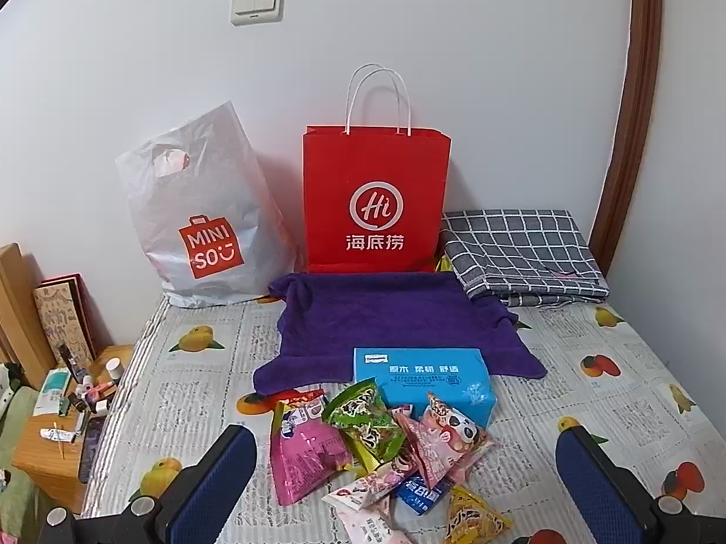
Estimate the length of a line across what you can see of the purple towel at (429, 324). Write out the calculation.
Real size ≈ 34.6 cm
Endpoints: (281, 333), (515, 319)
Size in pixels = √((515 - 281)² + (333 - 319)²) = 234 px
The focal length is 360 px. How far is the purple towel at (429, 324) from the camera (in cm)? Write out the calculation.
Distance from the camera = focal length · real size / size in pixels = 360 · 34.6 / 234 = 53.2 cm
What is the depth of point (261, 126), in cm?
52.4
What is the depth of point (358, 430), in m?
0.315
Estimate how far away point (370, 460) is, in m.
0.340
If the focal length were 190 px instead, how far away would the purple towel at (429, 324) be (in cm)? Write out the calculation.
Distance from the camera = focal length · real size / size in pixels = 190 · 34.6 / 234 = 28.1 cm
